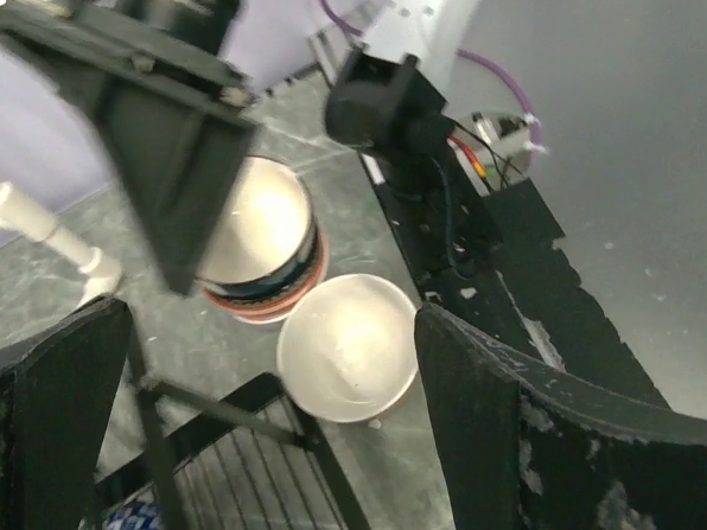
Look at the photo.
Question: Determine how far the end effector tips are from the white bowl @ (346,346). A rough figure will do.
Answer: approx. 31 centimetres

